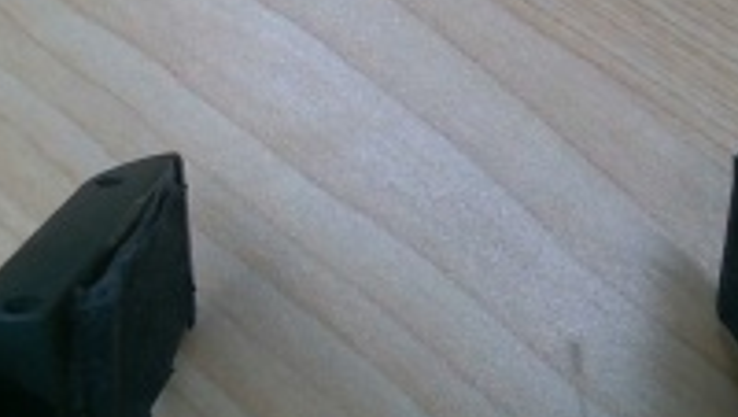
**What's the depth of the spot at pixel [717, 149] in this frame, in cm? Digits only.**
11.6

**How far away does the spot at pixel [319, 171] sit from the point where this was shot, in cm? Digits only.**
11.5

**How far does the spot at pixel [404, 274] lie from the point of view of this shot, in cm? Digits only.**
10.8

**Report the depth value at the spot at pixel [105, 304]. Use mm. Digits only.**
67

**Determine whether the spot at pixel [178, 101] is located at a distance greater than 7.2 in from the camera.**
no

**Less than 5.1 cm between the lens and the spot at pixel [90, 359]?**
no

